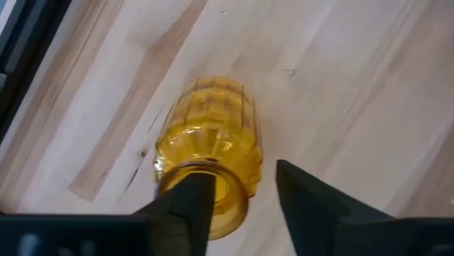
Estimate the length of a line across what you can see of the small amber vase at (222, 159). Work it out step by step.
True span ~ 5.2 cm
Edges: (160, 134), (260, 175)
Apparent span = sqrt((260 - 160)**2 + (175 - 134)**2) = 108 px
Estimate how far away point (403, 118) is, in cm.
19.2
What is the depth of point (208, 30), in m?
0.19
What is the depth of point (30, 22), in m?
0.18
